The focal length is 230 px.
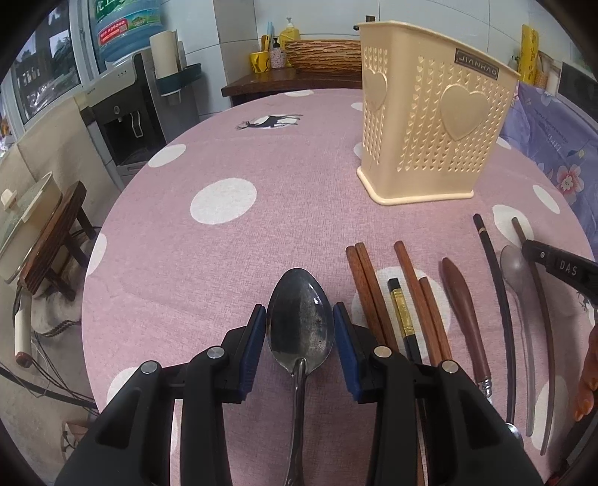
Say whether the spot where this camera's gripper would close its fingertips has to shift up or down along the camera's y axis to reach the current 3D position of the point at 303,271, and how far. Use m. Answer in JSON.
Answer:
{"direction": "up", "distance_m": 0.023}

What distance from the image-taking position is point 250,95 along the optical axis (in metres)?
0.661

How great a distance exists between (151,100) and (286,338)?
79.9cm

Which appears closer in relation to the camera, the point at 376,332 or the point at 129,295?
the point at 376,332

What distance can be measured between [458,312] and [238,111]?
1.556 feet

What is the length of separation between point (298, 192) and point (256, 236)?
0.062 metres

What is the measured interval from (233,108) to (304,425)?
0.518 meters

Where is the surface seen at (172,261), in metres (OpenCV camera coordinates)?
(-0.106, 0.009, 0.170)

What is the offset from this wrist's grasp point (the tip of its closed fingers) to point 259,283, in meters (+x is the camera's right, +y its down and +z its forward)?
(-0.027, -0.013, 0.023)

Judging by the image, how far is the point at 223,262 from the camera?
166mm

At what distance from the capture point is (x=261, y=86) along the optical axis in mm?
613

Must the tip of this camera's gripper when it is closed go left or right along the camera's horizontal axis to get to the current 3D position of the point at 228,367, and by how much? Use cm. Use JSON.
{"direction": "left", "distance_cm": 2.5}

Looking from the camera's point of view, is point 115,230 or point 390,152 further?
point 115,230

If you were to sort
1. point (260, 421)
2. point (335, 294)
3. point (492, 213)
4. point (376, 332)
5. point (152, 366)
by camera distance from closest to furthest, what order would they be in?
point (152, 366), point (260, 421), point (376, 332), point (335, 294), point (492, 213)

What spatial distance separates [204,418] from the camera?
4.6cm

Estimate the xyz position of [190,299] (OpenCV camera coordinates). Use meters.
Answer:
(-0.078, 0.034, 0.148)

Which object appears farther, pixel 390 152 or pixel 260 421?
pixel 390 152

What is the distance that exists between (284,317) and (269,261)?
0.059 metres

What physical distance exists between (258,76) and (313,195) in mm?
833

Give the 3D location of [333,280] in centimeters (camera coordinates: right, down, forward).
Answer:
(2.2, 2.0, 15.1)

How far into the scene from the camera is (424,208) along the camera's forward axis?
0.615 feet

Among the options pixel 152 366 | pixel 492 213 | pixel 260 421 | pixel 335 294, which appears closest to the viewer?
pixel 152 366

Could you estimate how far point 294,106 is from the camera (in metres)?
0.374

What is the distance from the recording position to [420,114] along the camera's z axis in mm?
123

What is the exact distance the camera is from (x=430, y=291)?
134 mm

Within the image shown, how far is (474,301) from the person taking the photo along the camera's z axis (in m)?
0.129

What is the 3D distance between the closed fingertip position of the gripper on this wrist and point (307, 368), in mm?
35
